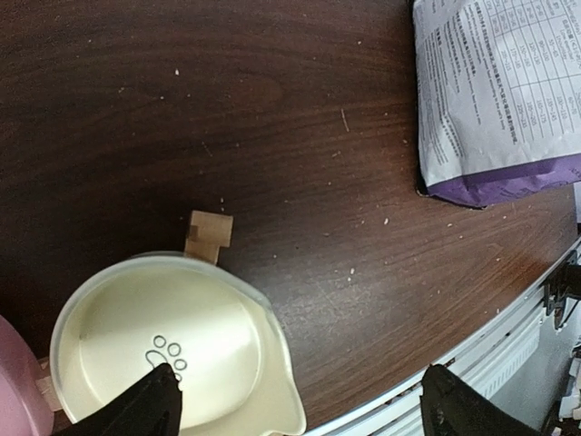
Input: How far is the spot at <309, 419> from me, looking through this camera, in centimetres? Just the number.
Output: 21.7
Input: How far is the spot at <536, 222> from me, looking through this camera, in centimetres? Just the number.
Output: 37.6
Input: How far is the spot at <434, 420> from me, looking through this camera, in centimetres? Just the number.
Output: 8.1
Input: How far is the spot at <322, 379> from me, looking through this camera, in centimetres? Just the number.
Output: 22.1
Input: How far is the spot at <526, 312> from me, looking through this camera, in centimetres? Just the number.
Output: 36.5
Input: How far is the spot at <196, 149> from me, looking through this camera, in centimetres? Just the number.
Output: 18.4
